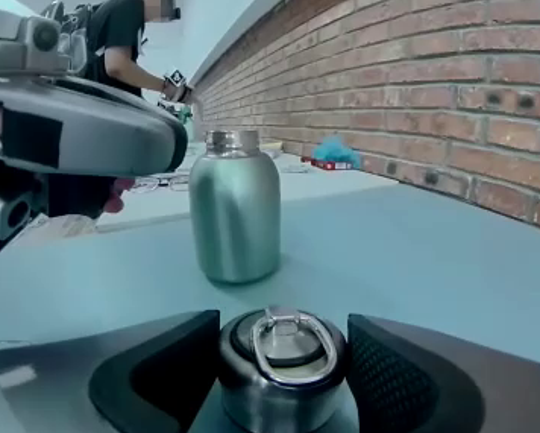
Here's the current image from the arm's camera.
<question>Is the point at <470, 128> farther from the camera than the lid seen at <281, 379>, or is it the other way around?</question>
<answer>That's the point at <470, 128>.</answer>
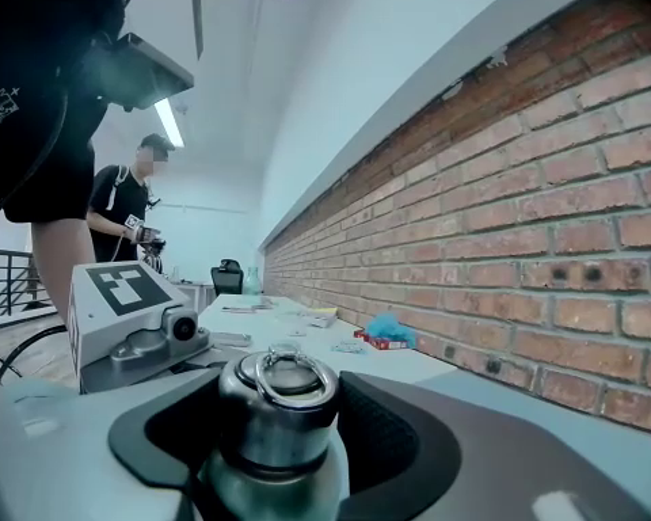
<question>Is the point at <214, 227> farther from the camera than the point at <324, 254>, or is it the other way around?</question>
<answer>That's the point at <214, 227>.</answer>
